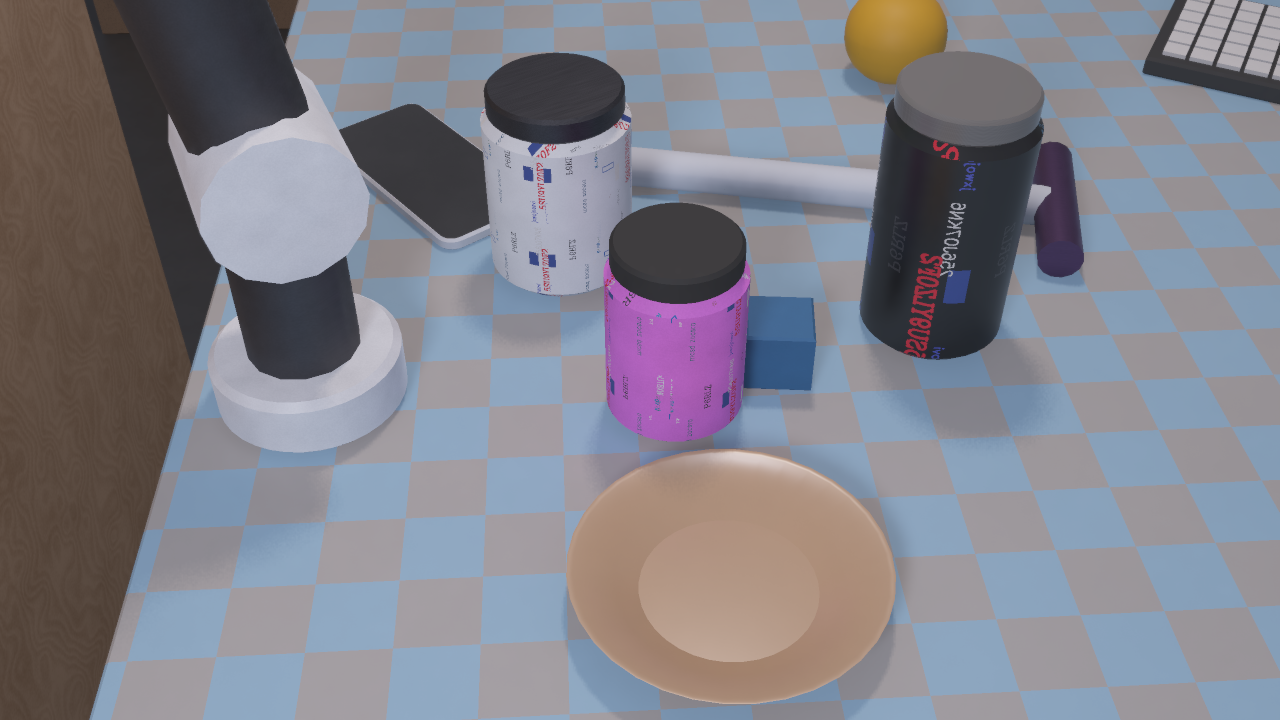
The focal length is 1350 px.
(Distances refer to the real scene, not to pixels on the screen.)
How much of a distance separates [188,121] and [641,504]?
0.270 meters

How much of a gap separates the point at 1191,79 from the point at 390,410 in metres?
0.635

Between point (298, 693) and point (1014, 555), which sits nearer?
point (298, 693)

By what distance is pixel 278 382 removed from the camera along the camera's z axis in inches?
26.85

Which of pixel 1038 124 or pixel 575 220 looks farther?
pixel 575 220

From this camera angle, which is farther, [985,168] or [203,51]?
[985,168]

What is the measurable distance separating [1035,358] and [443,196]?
37.5cm

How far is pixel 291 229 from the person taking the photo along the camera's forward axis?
2.008ft

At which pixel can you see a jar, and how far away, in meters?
[950, 202], 0.673 meters

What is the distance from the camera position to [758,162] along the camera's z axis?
0.853 m

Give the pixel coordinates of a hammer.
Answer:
(859, 187)

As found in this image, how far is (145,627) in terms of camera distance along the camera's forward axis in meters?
0.610

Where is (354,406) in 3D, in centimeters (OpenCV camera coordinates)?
(-14.5, 2.4, 68.2)

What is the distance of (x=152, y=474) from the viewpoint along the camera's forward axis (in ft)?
4.199

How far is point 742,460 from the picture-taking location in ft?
2.175

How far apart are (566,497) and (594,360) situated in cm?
10.4

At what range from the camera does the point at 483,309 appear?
78.2 centimetres

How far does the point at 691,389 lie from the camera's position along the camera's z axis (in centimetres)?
66.8

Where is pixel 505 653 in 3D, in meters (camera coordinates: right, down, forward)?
(-0.060, 0.130, 0.599)
